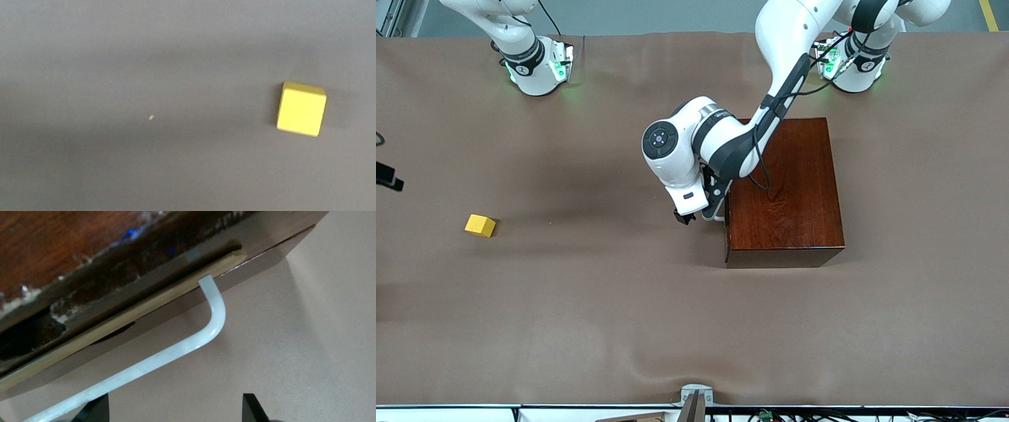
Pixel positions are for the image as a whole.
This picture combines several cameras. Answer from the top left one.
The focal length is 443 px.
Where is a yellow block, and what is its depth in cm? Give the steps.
Location: (300, 107)
Opposite edges: (296, 134), (306, 84)
Size in pixels = √((306 - 296)² + (134 - 84)²) = 51 px
Real size ≈ 6.0 cm
Depth = focal length · real size / size in pixels = 443 · 6.0 / 51 = 52.1 cm
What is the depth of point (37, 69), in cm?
58.7
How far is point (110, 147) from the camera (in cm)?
59.6
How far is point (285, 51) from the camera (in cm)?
55.5
